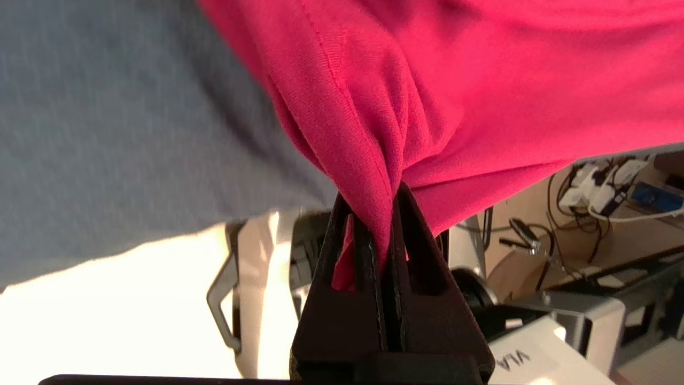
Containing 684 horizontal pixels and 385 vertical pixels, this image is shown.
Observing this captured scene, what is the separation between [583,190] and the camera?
3.605 feet

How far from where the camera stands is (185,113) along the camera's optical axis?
0.429 feet

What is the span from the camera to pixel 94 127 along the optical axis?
0.122 metres

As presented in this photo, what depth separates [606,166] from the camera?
1.078 meters

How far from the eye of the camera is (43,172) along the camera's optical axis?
0.409ft

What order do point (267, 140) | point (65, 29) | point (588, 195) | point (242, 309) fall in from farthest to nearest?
point (588, 195) → point (242, 309) → point (267, 140) → point (65, 29)

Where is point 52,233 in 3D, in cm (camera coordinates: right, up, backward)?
(-12.3, -1.5, -14.7)

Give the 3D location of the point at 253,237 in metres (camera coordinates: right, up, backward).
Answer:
(-0.138, -0.063, -0.549)

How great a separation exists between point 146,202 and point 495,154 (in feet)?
0.542

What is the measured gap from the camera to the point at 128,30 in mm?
112

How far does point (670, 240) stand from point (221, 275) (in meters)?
1.388

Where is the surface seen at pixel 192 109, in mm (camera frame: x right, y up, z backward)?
(-56, 33, -131)

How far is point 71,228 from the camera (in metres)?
0.149

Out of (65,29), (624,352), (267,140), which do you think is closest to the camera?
(65,29)

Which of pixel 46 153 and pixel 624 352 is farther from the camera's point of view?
pixel 624 352

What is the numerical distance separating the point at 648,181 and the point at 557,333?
1.178 metres

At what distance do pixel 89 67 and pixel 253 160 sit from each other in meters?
0.066

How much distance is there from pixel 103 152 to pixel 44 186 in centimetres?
2.6

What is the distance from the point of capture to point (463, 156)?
6.69 inches

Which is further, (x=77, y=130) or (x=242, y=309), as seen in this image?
(x=242, y=309)

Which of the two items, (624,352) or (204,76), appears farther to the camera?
(624,352)

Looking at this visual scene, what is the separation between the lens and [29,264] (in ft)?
0.524
